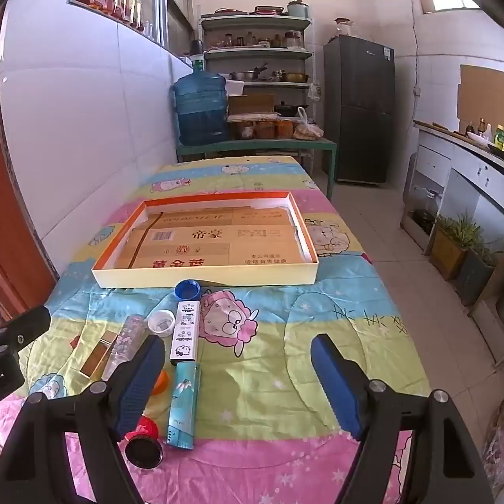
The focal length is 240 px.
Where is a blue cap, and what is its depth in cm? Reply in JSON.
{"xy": [188, 290], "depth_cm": 28.8}
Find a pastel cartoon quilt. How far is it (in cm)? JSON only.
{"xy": [271, 446], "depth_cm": 15.4}
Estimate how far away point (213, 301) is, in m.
0.275
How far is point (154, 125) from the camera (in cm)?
74.7
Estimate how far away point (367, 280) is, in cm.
29.0
